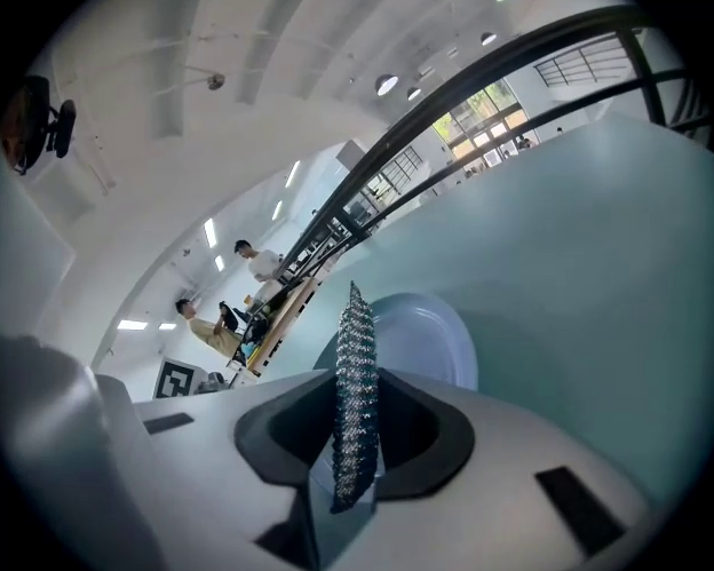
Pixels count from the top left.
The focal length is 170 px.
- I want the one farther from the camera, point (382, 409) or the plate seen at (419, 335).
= plate seen at (419, 335)
